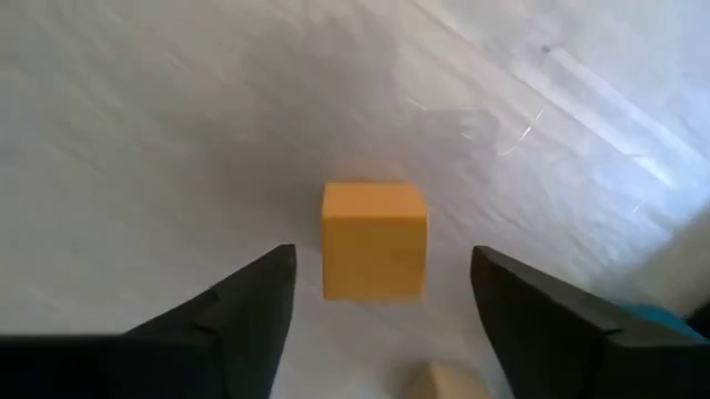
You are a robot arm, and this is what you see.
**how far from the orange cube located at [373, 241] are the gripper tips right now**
14mm.

